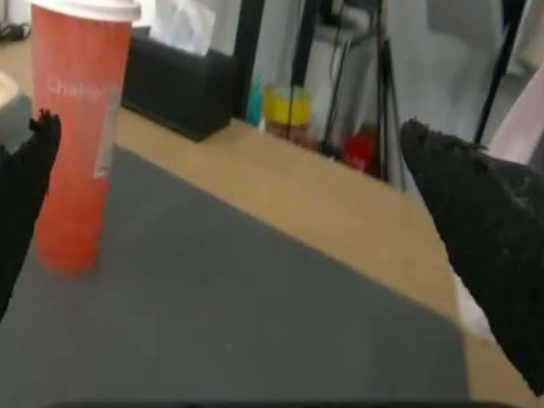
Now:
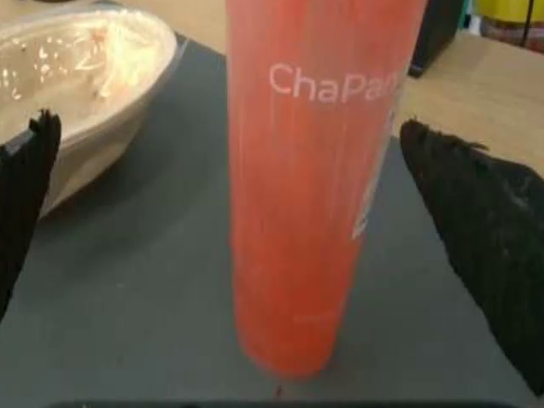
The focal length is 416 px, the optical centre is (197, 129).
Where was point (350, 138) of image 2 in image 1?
[84, 116]
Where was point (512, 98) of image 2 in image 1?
[252, 159]
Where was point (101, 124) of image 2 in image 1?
out of view
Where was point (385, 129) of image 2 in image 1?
[106, 115]
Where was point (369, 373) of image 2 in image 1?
[116, 278]
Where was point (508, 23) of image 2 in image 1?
[279, 123]
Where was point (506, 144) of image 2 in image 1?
[239, 182]
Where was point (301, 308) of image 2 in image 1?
[68, 219]
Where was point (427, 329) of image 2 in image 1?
[157, 261]
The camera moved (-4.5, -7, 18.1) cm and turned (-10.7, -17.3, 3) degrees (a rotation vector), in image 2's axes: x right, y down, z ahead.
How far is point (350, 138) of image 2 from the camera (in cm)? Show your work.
In image 1: (84, 116)
Lens distortion: small
With the camera's turn undone = (84, 116) rotated by (10.7, 17.3, -3) degrees = (209, 41)
Shift in x = 209 - 350 = -141 px
Pixels from centre = 209 - 197 = 12 px
Depth = (focal length · move right - pixels from centre · move ahead) / shift = (416 · (-4.5) - 12 · 18.1) / (-141) = (-1872 - 217.2) / (-141) = -2089.2 / (-141) = 14.8 cm
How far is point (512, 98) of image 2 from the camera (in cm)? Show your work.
In image 1: (252, 159)
Lens distortion: small, but non-square pixels can throw off triangulation
Estimated depth ≈ 42.6 cm
